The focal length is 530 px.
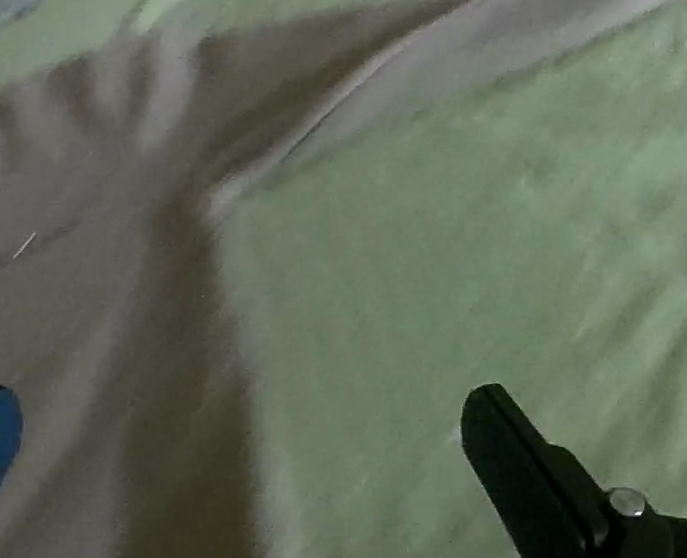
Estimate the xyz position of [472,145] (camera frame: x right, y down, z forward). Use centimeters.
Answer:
(7.0, -6.9, 26.9)

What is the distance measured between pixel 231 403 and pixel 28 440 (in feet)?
0.354

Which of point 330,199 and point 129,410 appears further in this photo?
point 330,199

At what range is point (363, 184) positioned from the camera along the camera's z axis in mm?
265

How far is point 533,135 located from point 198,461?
22.8 centimetres

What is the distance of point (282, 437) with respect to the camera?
0.199 m

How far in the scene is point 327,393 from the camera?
0.207 meters

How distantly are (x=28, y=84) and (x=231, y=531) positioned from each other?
0.385 meters

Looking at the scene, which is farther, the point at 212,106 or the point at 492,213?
the point at 212,106

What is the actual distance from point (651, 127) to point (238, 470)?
27.3cm

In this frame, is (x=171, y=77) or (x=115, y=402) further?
(x=171, y=77)

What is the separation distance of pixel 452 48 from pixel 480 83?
0.037 metres

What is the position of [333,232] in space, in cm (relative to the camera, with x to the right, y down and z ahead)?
(-0.5, -2.2, 25.2)

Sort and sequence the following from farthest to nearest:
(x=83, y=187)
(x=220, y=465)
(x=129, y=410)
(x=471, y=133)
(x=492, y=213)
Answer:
(x=83, y=187)
(x=471, y=133)
(x=492, y=213)
(x=129, y=410)
(x=220, y=465)

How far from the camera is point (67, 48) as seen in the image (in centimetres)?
37.9

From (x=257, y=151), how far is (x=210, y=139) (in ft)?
0.128

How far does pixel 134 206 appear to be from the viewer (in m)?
0.291

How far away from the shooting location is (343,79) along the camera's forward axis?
31.0 cm

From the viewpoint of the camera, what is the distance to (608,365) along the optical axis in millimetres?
193

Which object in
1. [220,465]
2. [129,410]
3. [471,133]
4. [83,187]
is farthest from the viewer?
[83,187]

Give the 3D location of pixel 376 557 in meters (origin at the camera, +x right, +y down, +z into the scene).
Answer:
(0.016, 0.098, 0.170)

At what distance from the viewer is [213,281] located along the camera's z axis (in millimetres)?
248

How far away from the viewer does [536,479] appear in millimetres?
83
